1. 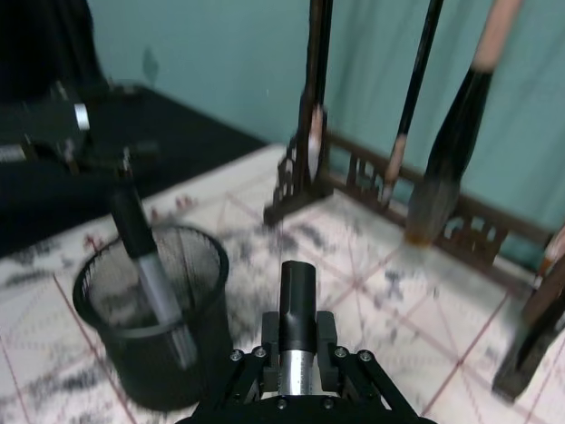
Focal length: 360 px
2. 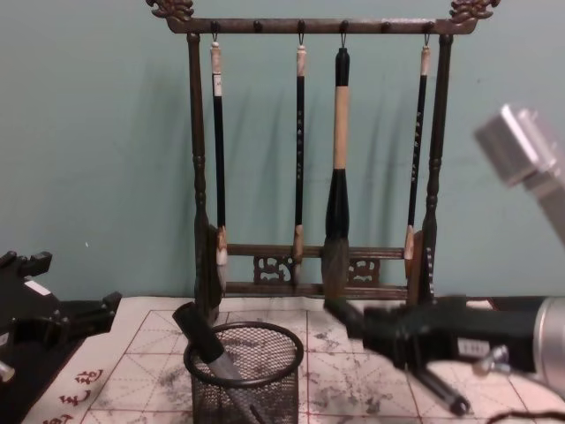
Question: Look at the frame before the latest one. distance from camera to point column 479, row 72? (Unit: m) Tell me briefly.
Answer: 0.205m, roughly.

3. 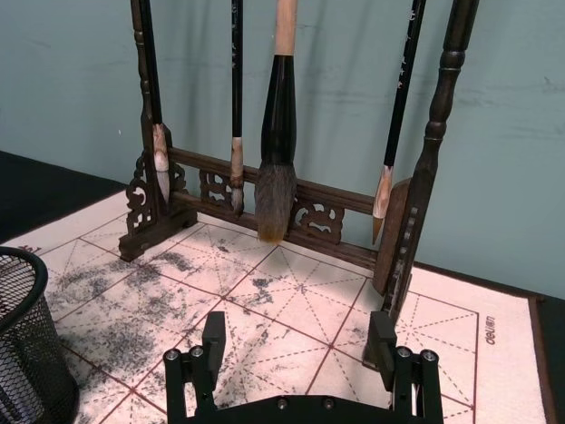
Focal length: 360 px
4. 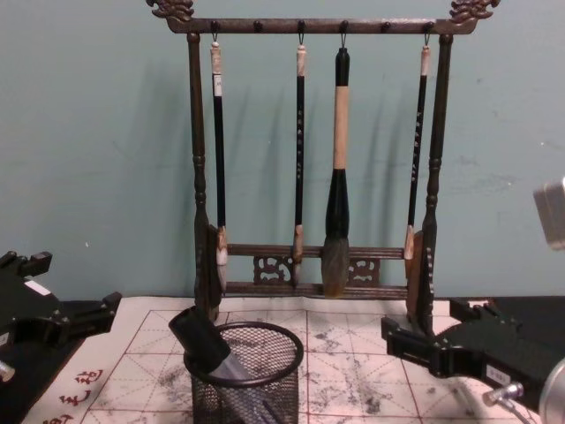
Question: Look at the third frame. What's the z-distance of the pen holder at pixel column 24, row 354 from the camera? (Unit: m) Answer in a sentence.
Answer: I'd say 0.171m.

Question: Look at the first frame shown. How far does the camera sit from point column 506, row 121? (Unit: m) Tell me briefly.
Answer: 0.328m from the camera.

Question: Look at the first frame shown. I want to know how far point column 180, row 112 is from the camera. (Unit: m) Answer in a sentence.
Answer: It's roughly 0.633m from the lens.

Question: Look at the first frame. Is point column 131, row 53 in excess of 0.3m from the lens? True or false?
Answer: true

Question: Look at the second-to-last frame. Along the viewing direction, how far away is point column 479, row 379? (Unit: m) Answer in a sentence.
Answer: I'd estimate 0.249m.

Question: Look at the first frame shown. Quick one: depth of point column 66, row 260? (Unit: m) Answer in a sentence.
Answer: Its depth is about 0.345m.

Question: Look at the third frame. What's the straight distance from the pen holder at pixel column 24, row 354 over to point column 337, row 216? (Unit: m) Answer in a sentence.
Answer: It's about 0.210m.

